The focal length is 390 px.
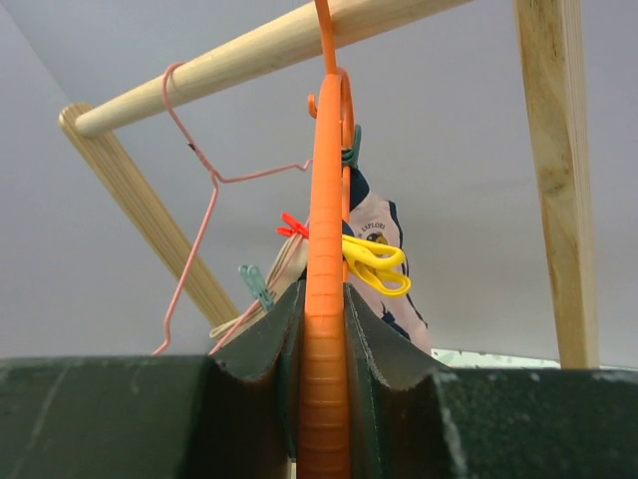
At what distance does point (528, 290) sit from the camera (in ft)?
1.790

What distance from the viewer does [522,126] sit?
41.9 centimetres

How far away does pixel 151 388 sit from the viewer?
3.2 cm

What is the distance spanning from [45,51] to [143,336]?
0.577 metres

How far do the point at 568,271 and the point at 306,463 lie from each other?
19.7cm

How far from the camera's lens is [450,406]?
0.102 feet

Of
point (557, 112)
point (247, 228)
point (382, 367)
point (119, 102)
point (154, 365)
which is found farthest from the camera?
point (247, 228)

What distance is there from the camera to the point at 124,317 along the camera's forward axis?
81.1 cm

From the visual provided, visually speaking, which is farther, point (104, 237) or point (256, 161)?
point (104, 237)

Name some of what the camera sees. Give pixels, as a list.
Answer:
- orange hanger [325, 230]

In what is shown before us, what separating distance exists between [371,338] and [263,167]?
1.836 ft

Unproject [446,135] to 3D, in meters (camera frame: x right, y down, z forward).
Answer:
(0.141, -0.130, 0.462)

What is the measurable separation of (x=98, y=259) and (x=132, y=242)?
79 millimetres

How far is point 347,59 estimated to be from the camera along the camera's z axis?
45.6 centimetres

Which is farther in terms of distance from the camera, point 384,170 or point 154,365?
point 384,170

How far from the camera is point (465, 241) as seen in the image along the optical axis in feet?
1.775

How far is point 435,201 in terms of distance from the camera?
523 millimetres

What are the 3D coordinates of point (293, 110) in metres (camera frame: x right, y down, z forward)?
(-0.045, -0.183, 0.531)
